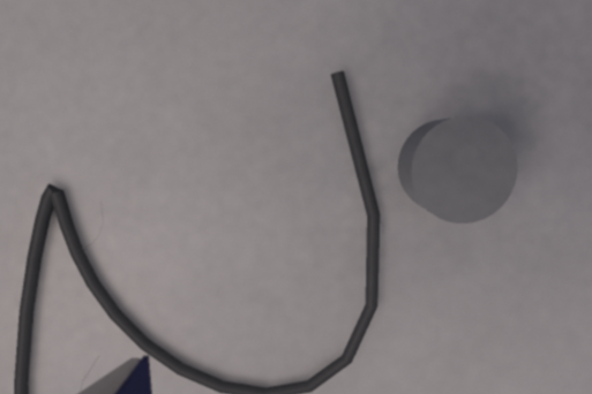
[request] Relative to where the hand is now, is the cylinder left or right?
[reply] right
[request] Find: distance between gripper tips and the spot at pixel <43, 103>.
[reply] 7 inches
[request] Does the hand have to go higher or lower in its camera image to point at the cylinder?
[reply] up
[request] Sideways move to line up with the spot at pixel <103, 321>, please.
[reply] 4 inches to the left
